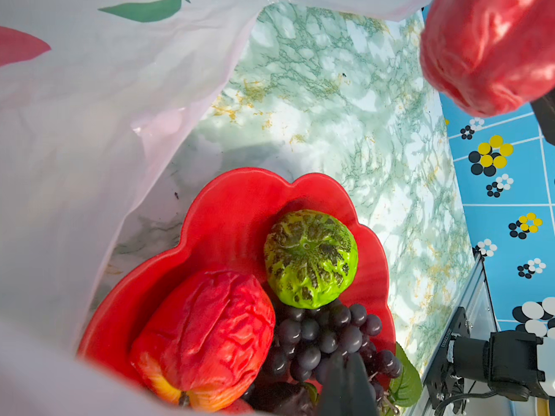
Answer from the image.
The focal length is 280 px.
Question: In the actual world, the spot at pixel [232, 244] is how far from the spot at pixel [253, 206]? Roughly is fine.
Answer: approximately 0.03 metres

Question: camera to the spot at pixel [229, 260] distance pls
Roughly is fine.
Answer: approximately 0.24 metres

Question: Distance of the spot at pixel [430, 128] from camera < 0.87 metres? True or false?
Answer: true

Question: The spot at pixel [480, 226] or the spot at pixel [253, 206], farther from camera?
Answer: the spot at pixel [480, 226]

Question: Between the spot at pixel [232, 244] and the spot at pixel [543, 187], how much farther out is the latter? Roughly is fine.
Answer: approximately 0.28 metres

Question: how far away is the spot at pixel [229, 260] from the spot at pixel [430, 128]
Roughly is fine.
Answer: approximately 0.49 metres

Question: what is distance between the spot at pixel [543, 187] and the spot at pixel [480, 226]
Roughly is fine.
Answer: approximately 0.16 metres

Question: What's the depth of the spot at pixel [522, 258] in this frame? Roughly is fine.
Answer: approximately 0.58 metres

